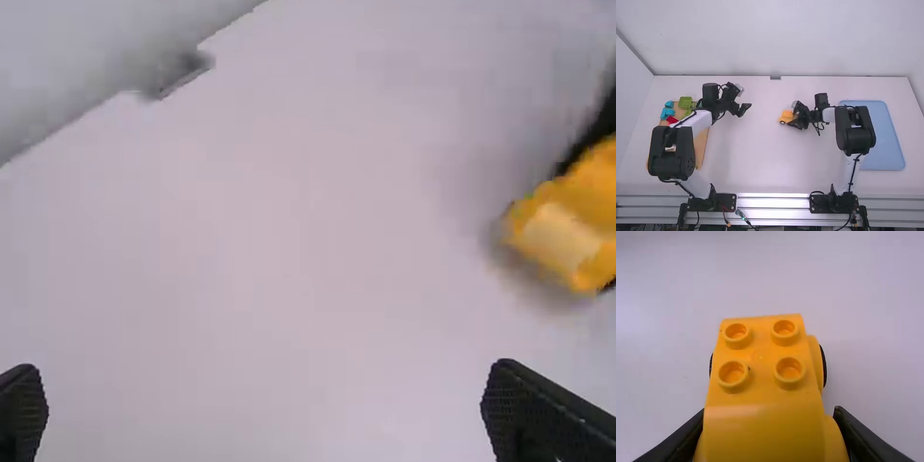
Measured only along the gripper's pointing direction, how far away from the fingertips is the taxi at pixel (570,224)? Still 12.9 centimeters.
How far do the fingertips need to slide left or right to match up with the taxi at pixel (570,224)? 15.0 centimeters to the right.
